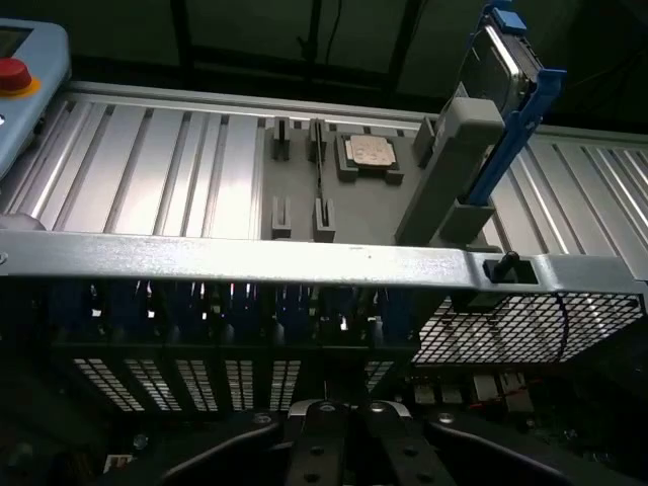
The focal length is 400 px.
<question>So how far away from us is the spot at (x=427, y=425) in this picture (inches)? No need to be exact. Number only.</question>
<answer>4</answer>
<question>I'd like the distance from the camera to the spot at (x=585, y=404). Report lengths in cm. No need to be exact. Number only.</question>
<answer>26</answer>
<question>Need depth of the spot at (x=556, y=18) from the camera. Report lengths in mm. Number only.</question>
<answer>1288</answer>
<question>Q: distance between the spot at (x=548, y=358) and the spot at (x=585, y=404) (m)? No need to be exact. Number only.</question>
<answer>0.09</answer>
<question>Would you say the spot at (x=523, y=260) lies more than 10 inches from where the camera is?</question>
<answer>no</answer>
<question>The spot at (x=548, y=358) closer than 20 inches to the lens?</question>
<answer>yes</answer>
